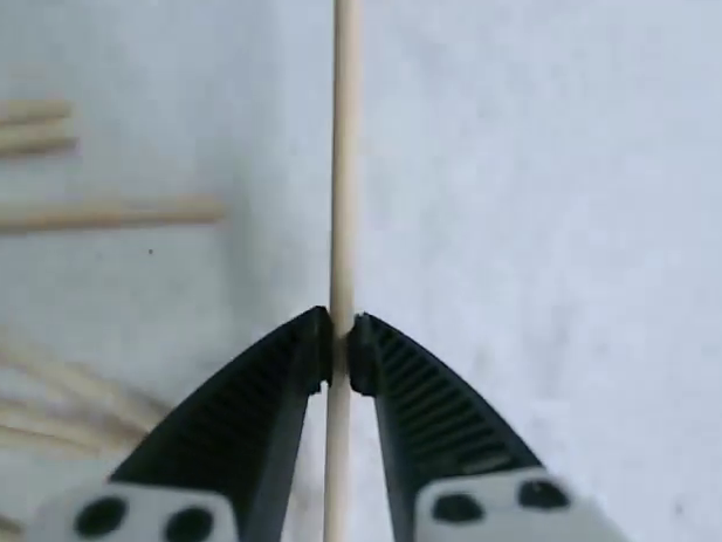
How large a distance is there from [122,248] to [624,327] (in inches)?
6.30

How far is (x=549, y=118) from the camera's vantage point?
167 mm

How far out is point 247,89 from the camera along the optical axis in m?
0.159

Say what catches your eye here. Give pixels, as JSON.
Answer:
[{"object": "single chopstick", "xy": [345, 129]}]

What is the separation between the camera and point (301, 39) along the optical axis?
0.531 ft

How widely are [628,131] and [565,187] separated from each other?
1.15 inches

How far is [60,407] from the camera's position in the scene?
0.155m

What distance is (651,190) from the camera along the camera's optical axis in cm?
17.3

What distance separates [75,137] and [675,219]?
19.0cm

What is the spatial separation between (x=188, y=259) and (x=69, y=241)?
1.31 inches

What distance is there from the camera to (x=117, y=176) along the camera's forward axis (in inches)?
6.16

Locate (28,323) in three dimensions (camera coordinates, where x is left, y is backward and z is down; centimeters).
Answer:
(9.4, -15.3, 1.5)

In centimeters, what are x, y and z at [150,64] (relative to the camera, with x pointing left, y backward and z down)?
(6.2, -15.7, -6.0)

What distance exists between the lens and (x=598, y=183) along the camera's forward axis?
17.0 centimetres

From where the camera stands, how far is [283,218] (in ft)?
0.533
